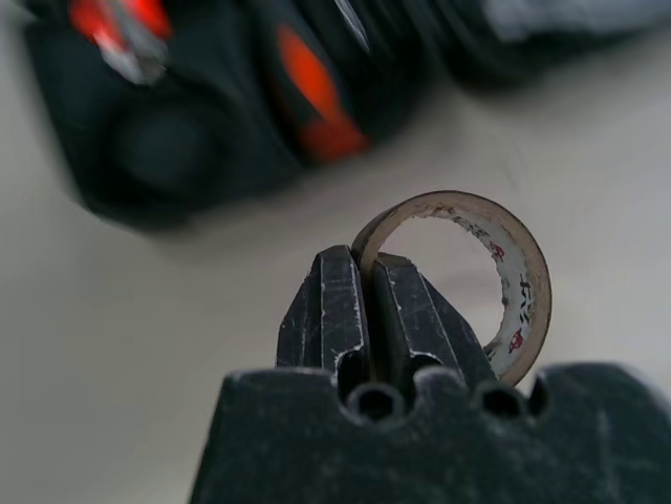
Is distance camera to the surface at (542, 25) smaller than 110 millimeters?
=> No
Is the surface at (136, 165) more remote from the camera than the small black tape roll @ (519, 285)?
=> Yes
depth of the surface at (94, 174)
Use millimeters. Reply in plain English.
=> Relative to the camera, the surface at (94, 174) sits at a depth of 148 millimeters.
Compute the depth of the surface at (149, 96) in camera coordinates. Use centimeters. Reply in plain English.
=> The estimated depth of the surface at (149, 96) from the camera is 16.2 centimeters.
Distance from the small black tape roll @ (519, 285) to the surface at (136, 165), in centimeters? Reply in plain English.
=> Going straight from the surface at (136, 165) to the small black tape roll @ (519, 285) covers 13.8 centimeters.
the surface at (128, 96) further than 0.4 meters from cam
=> No
